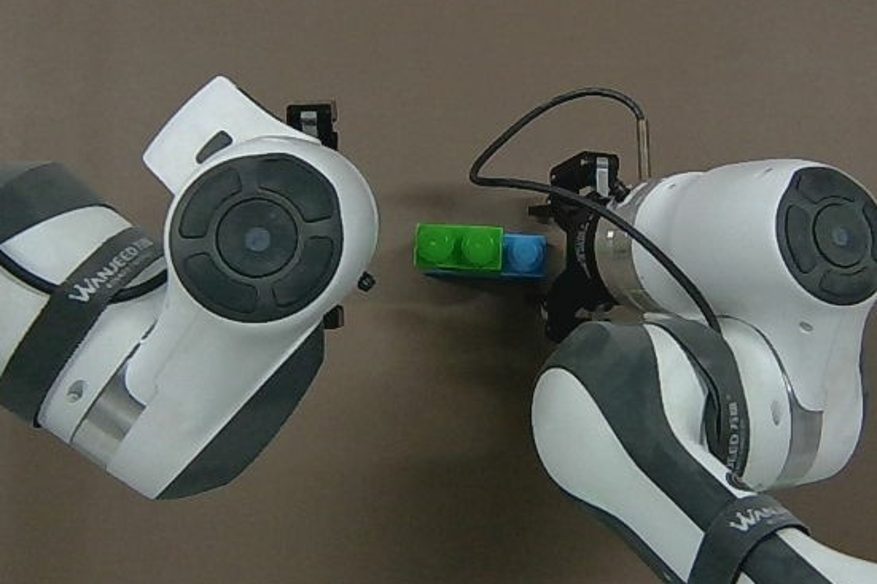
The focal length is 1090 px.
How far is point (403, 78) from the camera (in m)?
0.875
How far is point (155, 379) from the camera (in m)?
0.458
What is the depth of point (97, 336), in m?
0.461
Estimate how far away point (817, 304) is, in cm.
52.9
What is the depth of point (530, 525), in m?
0.834
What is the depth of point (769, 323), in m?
0.565
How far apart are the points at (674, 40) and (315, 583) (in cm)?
50.7
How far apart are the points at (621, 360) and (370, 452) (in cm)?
37.0
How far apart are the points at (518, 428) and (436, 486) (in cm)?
7.6
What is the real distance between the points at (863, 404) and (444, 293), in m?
0.366
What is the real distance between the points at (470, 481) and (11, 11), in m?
0.523
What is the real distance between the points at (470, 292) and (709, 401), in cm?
34.5
